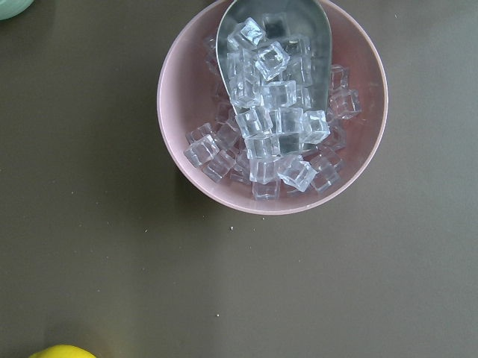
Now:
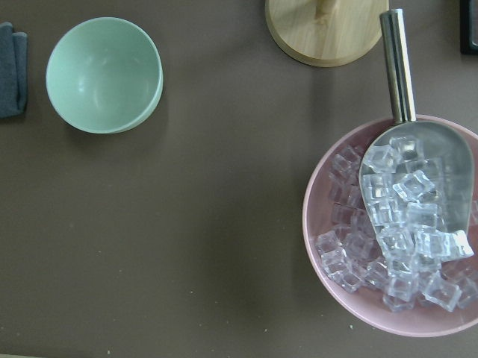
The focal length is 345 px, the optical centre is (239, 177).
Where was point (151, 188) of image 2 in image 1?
[34, 84]
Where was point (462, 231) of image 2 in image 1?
[322, 111]
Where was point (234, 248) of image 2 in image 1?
[118, 148]
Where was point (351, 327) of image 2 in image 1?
[231, 228]
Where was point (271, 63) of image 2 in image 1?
out of view
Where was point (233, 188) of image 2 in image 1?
[119, 86]
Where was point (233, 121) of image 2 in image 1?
[122, 16]
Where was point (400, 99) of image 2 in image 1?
out of view
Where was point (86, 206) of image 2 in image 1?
out of view
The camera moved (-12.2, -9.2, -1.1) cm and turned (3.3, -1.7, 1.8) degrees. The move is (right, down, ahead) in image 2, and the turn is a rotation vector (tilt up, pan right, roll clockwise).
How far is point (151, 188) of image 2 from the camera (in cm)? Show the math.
In image 1: (34, 84)
Lens distortion: small
Without the rotation = (34, 84) rotated by (-3.3, 1.7, -1.8) degrees = (48, 112)
Disparity in x = 48 - 151 = -103 px
Pixels from centre = 48 - 239 = -191 px
Depth = (focal length · move right - pixels from centre · move ahead) / disparity = (345 · (-12.2) - (-191) · (-1.1)) / (-103) = (-4209 - 210.1) / (-103) = -4419.1 / (-103) = 42.9 cm
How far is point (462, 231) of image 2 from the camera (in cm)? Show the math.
In image 1: (322, 111)
Lens distortion: small
Without the rotation = (322, 111) rotated by (-3.3, 1.7, -1.8) degrees = (330, 128)
Disparity in x = 330 - 462 = -132 px
Pixels from centre = 330 - 239 = 91 px
Depth = (focal length · move right - pixels from centre · move ahead) / disparity = (345 · (-12.2) - 91 · (-1.1)) / (-132) = (-4209 - (-100.1)) / (-132) = -4108.9 / (-132) = 31.1 cm
